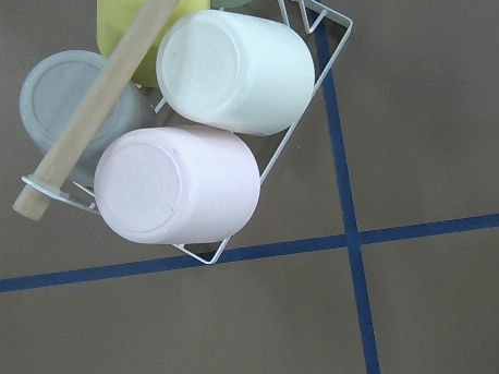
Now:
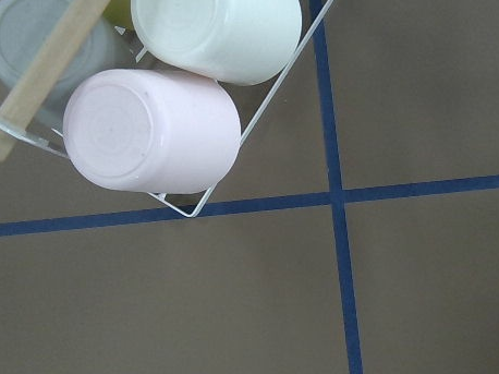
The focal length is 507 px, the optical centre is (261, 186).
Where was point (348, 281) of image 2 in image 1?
[368, 323]
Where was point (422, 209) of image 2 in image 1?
[437, 249]
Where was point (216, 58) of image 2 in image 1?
[237, 114]
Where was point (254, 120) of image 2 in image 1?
[269, 167]
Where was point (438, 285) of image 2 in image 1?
[458, 323]
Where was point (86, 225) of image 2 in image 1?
[107, 275]
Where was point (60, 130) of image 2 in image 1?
[90, 187]
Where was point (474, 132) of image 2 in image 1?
[483, 171]
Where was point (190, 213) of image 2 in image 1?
[209, 260]
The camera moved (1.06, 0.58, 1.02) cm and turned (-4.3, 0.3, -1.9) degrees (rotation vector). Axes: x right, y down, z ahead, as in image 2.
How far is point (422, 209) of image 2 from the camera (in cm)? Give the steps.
Match in image 1: (437, 249)
Lens distortion: small
With the camera's turn undone = (437, 249) rotated by (4.3, -0.3, 1.9) degrees = (431, 216)
Shift in x = 431 - 422 = 9 px, too small to triangulate
Estimated depth: about 38.1 cm
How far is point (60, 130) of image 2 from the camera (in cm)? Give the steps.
Match in image 1: (90, 187)
Lens distortion: small
With the camera's turn undone = (90, 187) rotated by (4.3, -0.3, 1.9) degrees = (87, 143)
Shift in x = 87 - 60 = 27 px
Pixels from centre = 87 - 261 = -174 px
Depth = (focal length * move right - pixels from centre * move ahead) / shift = (507 * 1.06 - (-174) * 1.02) / 27 = (537.42 - (-177.48)) / 27 = 714.9 / 27 = 26.5 cm
